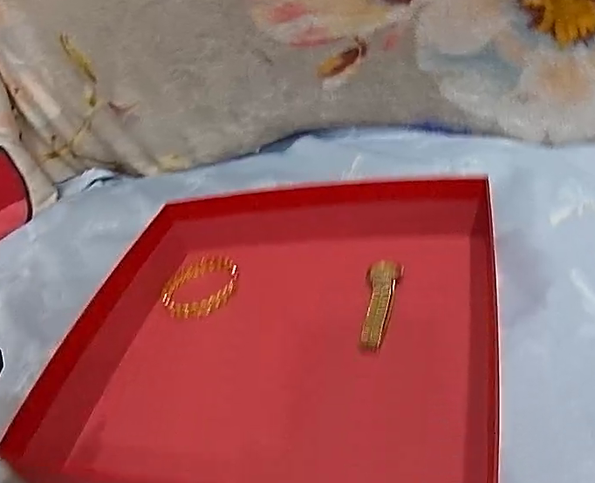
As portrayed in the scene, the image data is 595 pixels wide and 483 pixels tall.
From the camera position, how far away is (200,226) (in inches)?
16.56

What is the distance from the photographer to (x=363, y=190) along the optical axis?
369 mm

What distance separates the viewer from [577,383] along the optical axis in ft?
0.804

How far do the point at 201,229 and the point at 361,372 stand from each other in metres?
0.194

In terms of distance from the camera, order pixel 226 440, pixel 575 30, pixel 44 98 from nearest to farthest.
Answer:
pixel 226 440
pixel 575 30
pixel 44 98

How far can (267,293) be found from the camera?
0.366m

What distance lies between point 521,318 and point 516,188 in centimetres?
12.4

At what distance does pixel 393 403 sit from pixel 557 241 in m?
0.160

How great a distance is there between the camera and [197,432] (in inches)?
10.92

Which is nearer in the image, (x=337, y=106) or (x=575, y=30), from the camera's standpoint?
(x=575, y=30)

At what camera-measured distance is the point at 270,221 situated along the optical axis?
403mm

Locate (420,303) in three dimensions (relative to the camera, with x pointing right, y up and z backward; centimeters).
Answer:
(7.4, -3.7, -32.1)

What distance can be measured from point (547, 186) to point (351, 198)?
145 mm

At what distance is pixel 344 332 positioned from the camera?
316 millimetres

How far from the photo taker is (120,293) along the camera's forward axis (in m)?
0.354

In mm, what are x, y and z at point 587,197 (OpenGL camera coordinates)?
(206, 42, -352)

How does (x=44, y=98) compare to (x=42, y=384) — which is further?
(x=44, y=98)

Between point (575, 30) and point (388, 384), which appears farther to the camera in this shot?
point (575, 30)

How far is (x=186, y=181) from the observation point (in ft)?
1.807

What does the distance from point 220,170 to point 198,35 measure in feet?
0.466

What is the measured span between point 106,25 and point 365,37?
0.868 feet

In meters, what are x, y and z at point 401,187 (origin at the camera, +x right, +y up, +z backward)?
(0.069, 0.038, -0.360)

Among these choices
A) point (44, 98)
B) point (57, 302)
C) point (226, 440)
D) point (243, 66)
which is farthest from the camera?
point (44, 98)
